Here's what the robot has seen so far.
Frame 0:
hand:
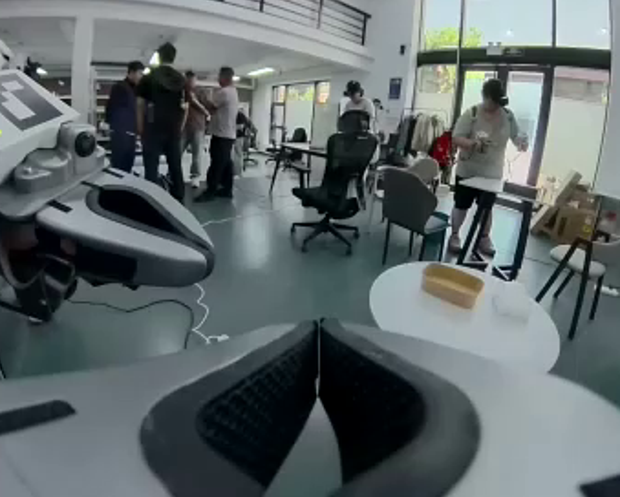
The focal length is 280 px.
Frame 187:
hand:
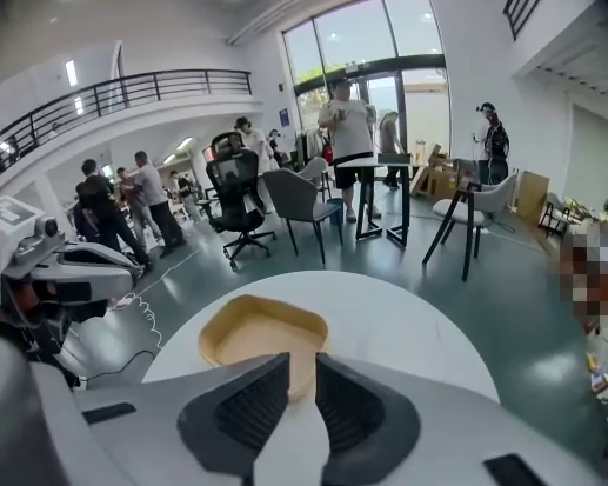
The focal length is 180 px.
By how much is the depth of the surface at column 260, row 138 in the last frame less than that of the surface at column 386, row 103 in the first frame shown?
243 cm
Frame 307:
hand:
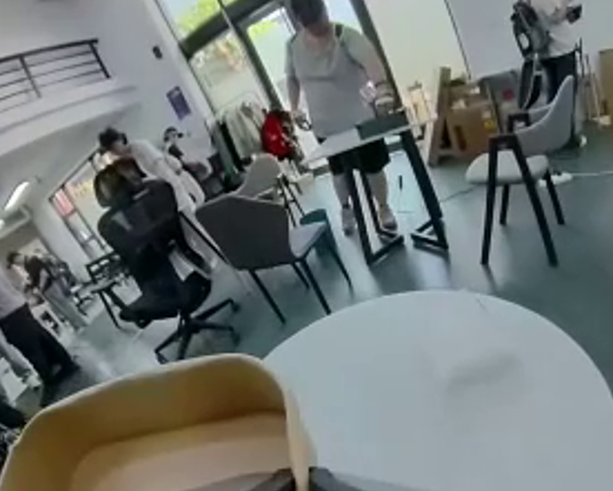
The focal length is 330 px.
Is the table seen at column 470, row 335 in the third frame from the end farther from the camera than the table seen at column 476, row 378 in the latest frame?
Yes
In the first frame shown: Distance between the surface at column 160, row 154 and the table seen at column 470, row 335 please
301 cm
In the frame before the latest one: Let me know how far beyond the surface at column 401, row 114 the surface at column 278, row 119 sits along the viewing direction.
119 cm
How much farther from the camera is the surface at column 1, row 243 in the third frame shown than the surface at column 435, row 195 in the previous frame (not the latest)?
224 cm
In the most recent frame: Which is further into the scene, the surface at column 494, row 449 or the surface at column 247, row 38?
The surface at column 247, row 38
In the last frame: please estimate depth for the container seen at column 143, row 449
14 cm
